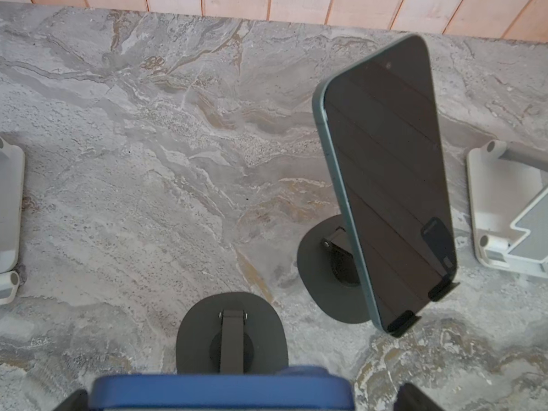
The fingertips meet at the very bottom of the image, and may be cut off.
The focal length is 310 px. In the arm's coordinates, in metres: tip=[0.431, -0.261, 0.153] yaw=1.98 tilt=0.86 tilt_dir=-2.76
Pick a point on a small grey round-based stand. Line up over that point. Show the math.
Small grey round-based stand: at (326, 268)
Going straight down, the gripper lands at: (239, 407)
Offset right in the picture ≈ 0.078 m
Offset up in the picture ≈ 0.081 m
Picture right, in the arm's axes = (cos(yaw), sin(yaw)) = (cos(1.98), sin(1.98)) = (-0.398, 0.917)
Picture up, in the arm's axes = (-sin(yaw), cos(yaw)) = (-0.917, -0.398)
Move = offset right × picture right + offset up × picture up = 0.078 × (-0.398, 0.917) + 0.081 × (-0.917, -0.398) = (-0.105, 0.039) m
Goal = tip + move = (0.431, -0.261) + (-0.105, 0.039) = (0.326, -0.222) m
Length of the move = √((-0.105)² + 0.039²) = 0.112 m
Already lined up (within 0.02 m)? 0.112 ≥ 0.02, so no
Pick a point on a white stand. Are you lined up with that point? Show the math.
White stand: at (528, 220)
Going straight down, the gripper lands at: (239, 407)
Offset right in the picture ≈ 0.215 m
Offset up in the picture ≈ 0.101 m
Picture right, in the arm's axes = (cos(yaw), sin(yaw)) = (cos(1.98), sin(1.98)) = (-0.398, 0.917)
Picture up, in the arm's axes = (-sin(yaw), cos(yaw)) = (-0.917, -0.398)
Move = offset right × picture right + offset up × picture up = 0.215 × (-0.398, 0.917) + 0.101 × (-0.917, -0.398) = (-0.178, 0.157) m
Goal = tip + move = (0.431, -0.261) + (-0.178, 0.157) = (0.253, -0.104) m
Length of the move = √((-0.178)² + 0.157²) = 0.237 m
Lined up (within 0.02 m)? 0.237 ≥ 0.02, so no
